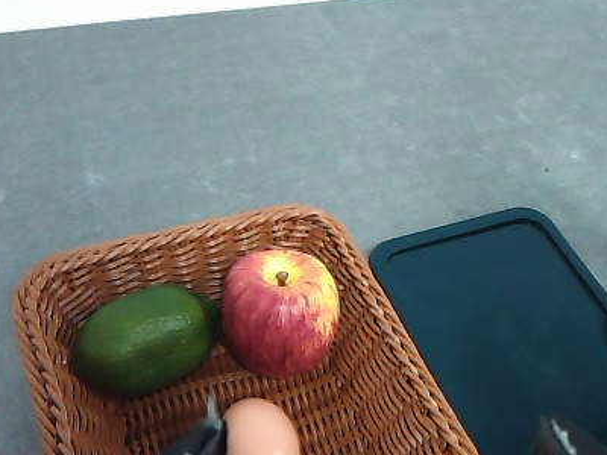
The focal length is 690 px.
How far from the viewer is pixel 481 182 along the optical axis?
0.592 m

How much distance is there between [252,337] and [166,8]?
43.7 cm

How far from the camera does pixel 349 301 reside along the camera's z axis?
1.436 feet

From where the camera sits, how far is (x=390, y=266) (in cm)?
51.4

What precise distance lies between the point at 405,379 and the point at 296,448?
0.237 ft

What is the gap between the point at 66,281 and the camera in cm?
42.3

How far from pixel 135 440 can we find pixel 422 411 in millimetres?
165

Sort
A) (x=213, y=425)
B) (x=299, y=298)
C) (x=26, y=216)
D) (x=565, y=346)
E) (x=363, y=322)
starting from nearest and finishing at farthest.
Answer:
(x=213, y=425)
(x=299, y=298)
(x=363, y=322)
(x=565, y=346)
(x=26, y=216)

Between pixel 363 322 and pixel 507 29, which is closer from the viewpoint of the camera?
pixel 363 322

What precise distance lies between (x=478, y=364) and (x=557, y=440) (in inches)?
14.31

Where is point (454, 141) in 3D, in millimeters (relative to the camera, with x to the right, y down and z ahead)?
(138, -79, 628)

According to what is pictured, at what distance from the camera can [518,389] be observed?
1.466 feet

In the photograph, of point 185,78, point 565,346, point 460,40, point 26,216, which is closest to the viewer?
point 565,346

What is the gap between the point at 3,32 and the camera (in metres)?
0.679

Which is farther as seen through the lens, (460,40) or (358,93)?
(460,40)

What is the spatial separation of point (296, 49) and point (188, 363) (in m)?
0.396

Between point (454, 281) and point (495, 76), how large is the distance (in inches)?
11.41

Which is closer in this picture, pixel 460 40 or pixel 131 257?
pixel 131 257

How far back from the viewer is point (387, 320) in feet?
1.341

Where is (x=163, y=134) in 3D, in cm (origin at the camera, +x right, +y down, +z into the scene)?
(-11.6, -7.7, 60.3)

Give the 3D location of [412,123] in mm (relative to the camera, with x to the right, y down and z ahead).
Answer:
(101, -97, 641)

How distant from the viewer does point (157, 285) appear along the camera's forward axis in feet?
1.369

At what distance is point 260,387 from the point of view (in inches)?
17.02
